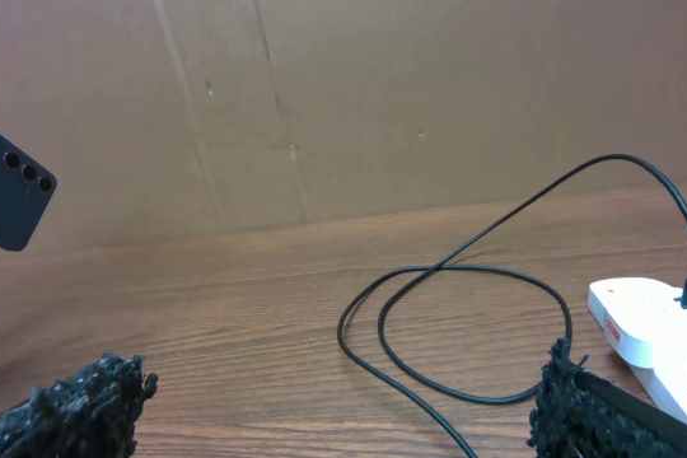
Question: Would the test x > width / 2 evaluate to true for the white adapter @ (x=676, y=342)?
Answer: yes

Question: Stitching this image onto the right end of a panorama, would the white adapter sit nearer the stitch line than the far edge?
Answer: no

